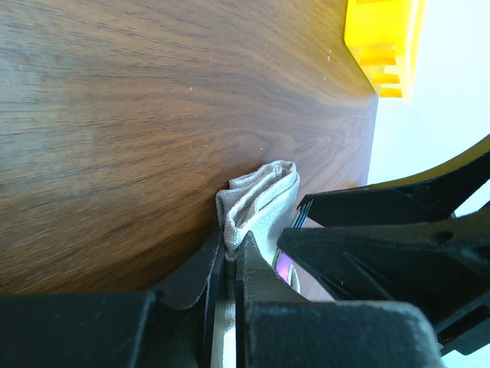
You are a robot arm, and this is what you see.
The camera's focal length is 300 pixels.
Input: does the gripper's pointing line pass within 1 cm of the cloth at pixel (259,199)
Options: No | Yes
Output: No
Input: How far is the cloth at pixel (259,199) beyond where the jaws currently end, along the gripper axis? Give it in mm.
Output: 6 mm
